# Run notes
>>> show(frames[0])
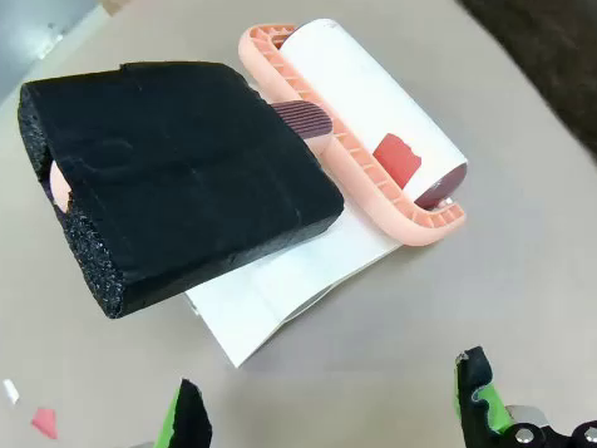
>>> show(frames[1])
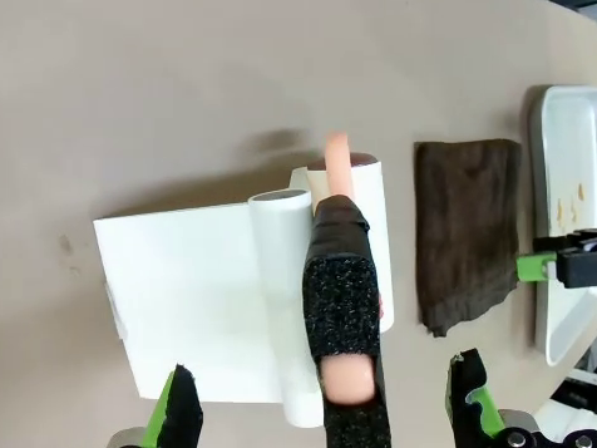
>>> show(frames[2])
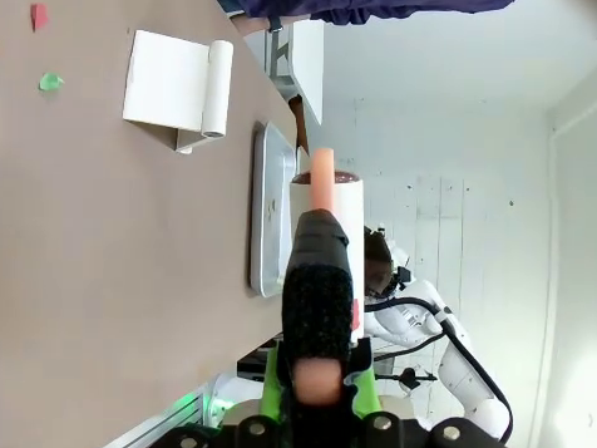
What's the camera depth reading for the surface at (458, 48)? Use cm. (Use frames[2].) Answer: roughly 288.2 centimeters
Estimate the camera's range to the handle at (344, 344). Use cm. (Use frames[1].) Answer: roughly 12.2 centimeters
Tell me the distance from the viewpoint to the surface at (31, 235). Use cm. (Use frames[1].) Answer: roughly 19.4 centimeters
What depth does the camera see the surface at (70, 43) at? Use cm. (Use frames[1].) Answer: roughly 19.4 centimeters
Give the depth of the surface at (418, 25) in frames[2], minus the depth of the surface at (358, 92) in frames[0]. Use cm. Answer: 252.4 centimeters
